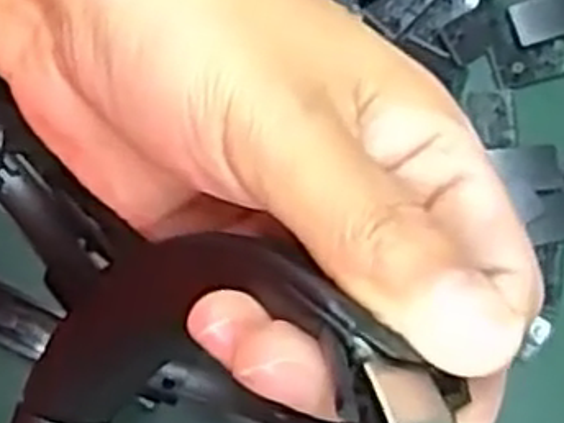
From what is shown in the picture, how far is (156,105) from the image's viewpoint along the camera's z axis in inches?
7.57

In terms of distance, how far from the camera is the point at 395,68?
0.210 metres

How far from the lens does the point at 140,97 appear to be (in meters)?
0.194

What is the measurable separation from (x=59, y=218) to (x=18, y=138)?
3.0 cm

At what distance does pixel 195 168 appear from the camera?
0.194m

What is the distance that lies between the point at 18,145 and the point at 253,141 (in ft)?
0.559

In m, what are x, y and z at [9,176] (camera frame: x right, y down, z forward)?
(-0.089, -0.011, 0.338)

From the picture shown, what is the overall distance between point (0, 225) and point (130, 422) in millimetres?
77

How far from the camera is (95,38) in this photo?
0.198 m

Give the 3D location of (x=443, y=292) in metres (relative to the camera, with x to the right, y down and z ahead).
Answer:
(0.027, 0.014, 0.178)

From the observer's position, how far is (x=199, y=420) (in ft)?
1.099

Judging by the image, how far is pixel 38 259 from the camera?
33.8cm

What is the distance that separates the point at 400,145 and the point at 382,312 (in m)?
0.040

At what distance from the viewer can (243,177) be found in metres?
0.190

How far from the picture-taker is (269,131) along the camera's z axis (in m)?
0.187

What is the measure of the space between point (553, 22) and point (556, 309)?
97 mm

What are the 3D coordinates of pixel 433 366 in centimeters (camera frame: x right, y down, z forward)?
(2.6, 2.6, 17.9)
